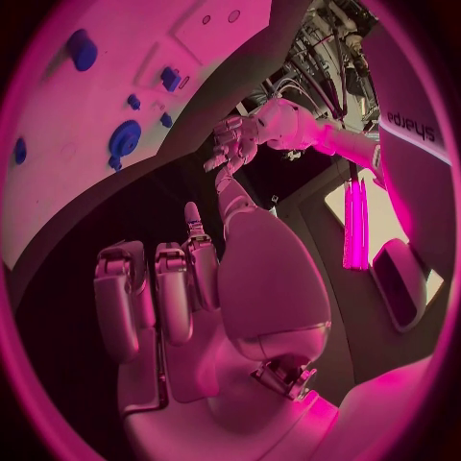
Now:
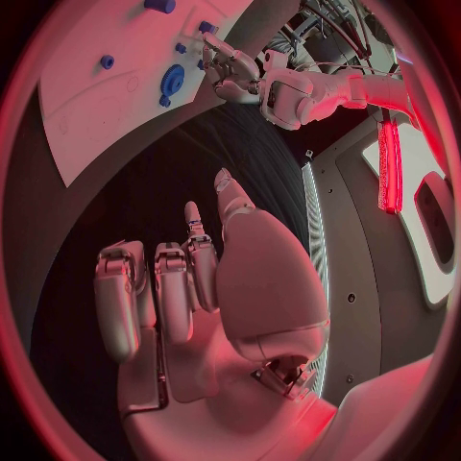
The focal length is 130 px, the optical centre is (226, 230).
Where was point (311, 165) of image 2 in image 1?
[276, 210]
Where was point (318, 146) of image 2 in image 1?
[283, 192]
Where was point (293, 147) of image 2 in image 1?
[259, 192]
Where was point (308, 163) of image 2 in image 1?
[274, 208]
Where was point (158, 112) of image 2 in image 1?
[108, 174]
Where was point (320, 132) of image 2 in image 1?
[285, 179]
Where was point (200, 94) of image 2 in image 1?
[163, 147]
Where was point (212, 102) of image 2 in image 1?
[179, 152]
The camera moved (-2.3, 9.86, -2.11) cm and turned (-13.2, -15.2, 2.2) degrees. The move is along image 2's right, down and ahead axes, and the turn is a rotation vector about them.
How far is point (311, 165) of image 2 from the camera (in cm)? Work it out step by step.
Same point in image 1: (276, 210)
Lens distortion: too large to triangulate
Depth ~ 240.6 cm
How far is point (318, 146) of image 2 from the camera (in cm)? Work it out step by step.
Same point in image 1: (283, 192)
Lens distortion: too large to triangulate
Depth ~ 221.1 cm
